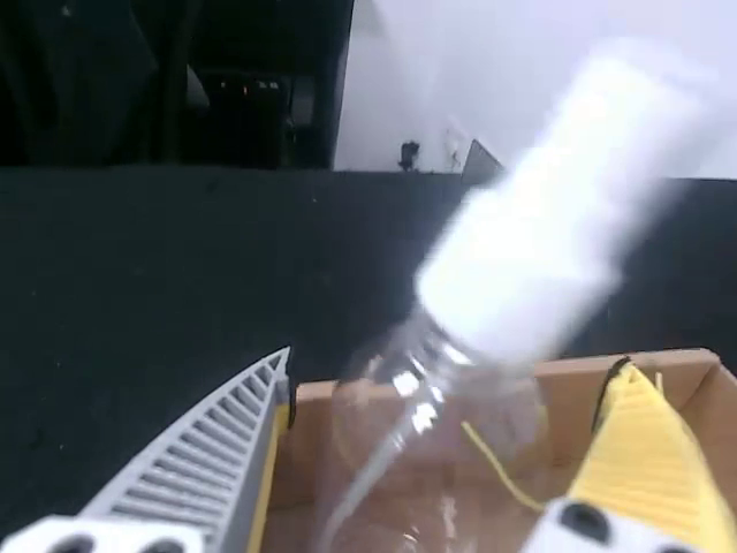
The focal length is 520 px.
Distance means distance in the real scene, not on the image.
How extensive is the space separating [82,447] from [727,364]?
0.307 meters

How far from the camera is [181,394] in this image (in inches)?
8.07

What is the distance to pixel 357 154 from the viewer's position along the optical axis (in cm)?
170.7

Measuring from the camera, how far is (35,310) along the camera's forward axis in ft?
0.753

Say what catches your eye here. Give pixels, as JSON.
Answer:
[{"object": "capped bottle", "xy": [524, 259]}]

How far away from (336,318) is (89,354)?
0.353ft

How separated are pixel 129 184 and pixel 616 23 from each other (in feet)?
3.085

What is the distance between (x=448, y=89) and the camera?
1.497 meters

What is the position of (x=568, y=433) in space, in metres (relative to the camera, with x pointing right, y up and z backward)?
(0.076, -0.059, -0.188)

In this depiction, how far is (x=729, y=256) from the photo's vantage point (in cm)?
37.5

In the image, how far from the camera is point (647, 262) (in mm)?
350

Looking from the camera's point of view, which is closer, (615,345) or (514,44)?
(615,345)

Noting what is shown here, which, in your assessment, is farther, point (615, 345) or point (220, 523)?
point (615, 345)

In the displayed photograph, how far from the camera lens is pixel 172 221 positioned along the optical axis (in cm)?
30.0

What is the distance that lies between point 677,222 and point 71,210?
42.5cm

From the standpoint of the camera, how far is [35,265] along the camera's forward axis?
25.4cm

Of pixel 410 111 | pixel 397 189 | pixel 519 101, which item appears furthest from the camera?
pixel 410 111

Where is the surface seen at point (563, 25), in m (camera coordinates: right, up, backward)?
(0.420, 0.491, -1.061)
